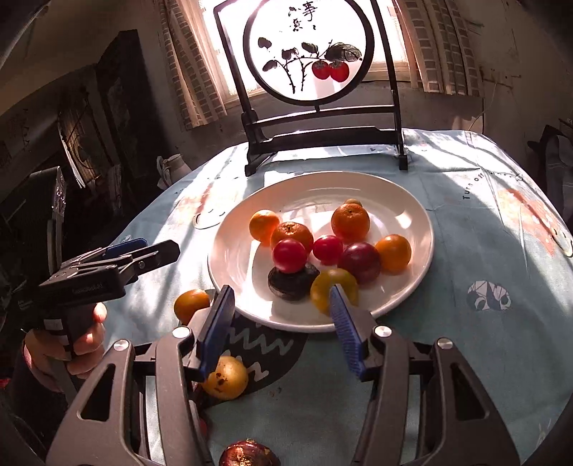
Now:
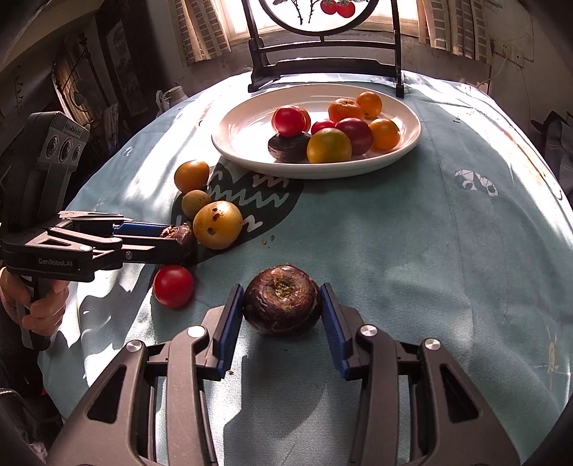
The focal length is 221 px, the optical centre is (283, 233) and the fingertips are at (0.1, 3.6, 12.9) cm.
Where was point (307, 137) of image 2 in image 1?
[310, 272]
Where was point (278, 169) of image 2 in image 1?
[280, 328]
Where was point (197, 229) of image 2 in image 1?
[205, 387]
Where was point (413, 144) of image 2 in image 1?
[428, 267]
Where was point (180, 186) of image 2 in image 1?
[181, 317]
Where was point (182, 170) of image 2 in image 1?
[181, 303]
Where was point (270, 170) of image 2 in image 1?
[270, 324]
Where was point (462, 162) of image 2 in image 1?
[476, 270]
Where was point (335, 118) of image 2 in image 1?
[339, 233]
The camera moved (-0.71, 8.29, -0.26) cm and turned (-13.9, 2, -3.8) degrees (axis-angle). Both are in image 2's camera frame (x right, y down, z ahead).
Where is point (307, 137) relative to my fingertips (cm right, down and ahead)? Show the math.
Same point in image 1: (310, 272)
Lens distortion: too large to triangulate
Depth ≈ 19.9 cm
Right of the camera ≈ 2.3 cm
Down from the camera ≈ -9.4 cm
Offset = (right, down, depth) - fingertips = (2.3, -9.4, 19.9) - (0.1, 3.6, 12.9) = (2.2, -13.0, 7.0) cm
Between the fingers? no
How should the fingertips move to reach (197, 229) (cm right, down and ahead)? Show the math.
Same point in image 1: (205, 387)
Lens distortion: too large to triangulate
Depth ≈ 16.0 cm
Right of the camera ≈ -6.6 cm
Down from the camera ≈ -0.3 cm
Offset = (right, down, depth) - fingertips = (-6.6, -0.3, 16.0) - (0.1, 3.6, 12.9) = (-6.7, -3.9, 3.1) cm
Between the fingers? no
